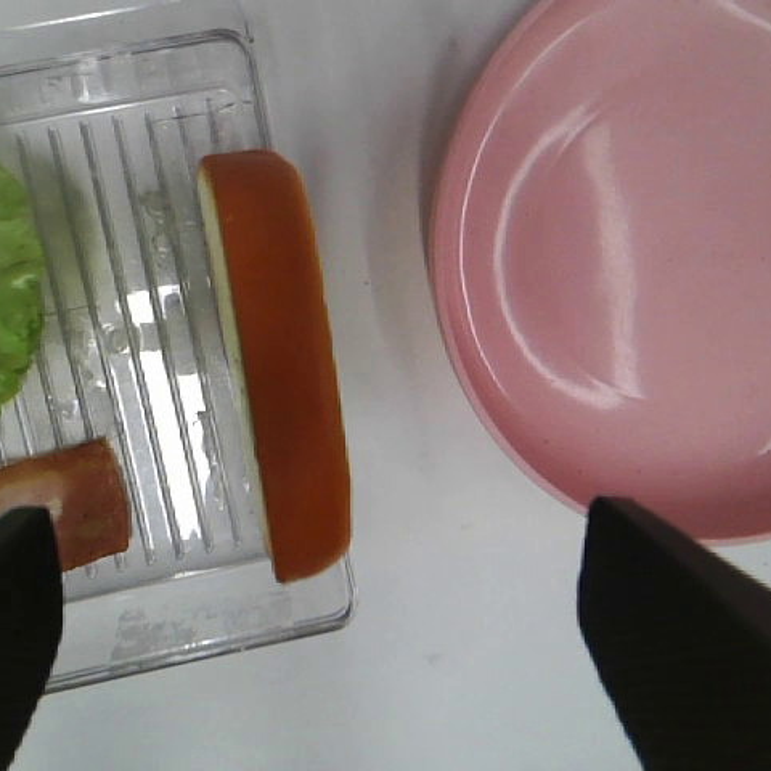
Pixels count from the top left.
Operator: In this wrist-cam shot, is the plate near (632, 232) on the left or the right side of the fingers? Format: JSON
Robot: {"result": "right"}
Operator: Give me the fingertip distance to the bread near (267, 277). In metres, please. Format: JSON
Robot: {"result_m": 0.057}
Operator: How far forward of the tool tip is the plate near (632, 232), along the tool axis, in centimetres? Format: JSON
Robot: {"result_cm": 18.5}
